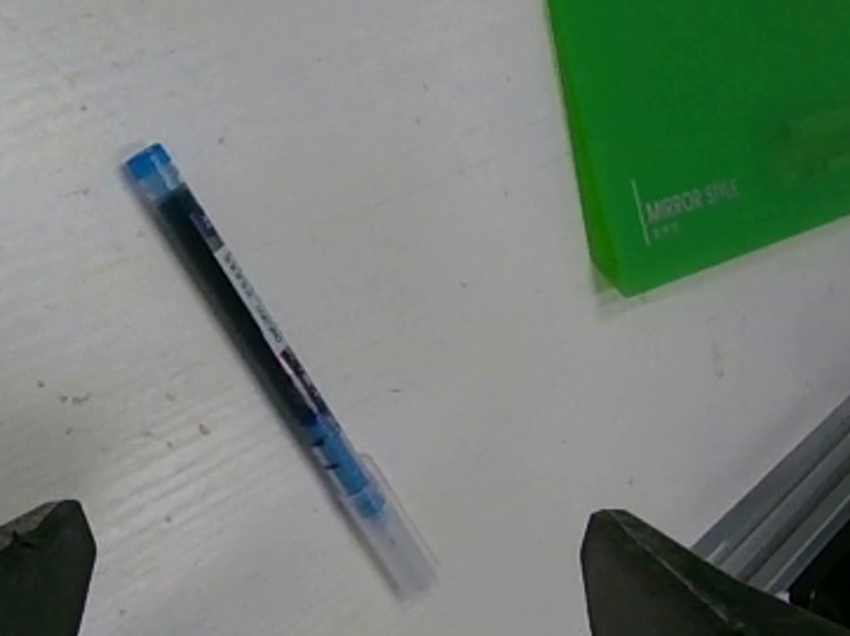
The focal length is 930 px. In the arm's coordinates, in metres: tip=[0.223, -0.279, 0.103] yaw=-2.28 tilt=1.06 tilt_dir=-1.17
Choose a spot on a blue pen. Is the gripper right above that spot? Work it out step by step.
Blue pen: pixel (360, 486)
Spot straight below the gripper: (119, 499)
Error right in the image ≈ 0.065 m
Error up in the image ≈ 0.001 m
Image right, in the arm's axes = (cos(yaw), sin(yaw)) = (cos(-2.28), sin(-2.28)) = (-0.651, -0.759)
Image up, in the arm's axes = (-sin(yaw), cos(yaw)) = (0.759, -0.651)
Move = error right × image right + error up × image up = 0.065 × (-0.651, -0.759) + 0.001 × (0.759, -0.651) = (-0.042, -0.050) m
New position = tip + move = (0.223, -0.279) + (-0.042, -0.050) = (0.181, -0.329) m
Length of the move = √((-0.042)² + (-0.050)²) = 0.065 m
Lined up (within 0.02 m)? 0.065 ≥ 0.02, so no
